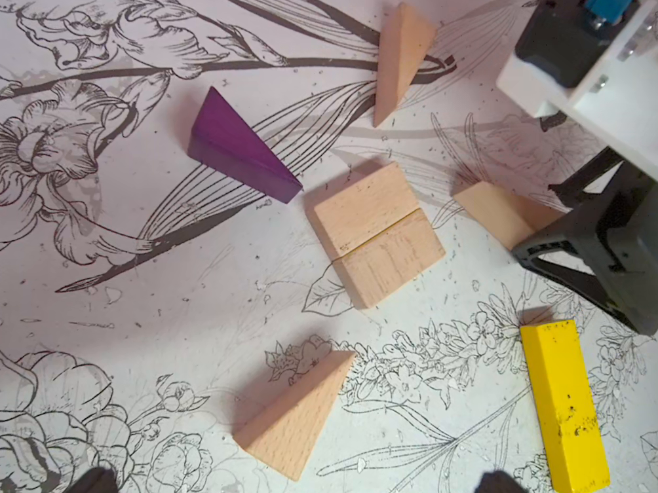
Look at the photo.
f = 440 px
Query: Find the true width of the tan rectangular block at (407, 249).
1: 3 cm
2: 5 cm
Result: 1
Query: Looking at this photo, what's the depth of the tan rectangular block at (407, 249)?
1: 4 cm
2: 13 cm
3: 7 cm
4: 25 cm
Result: 4
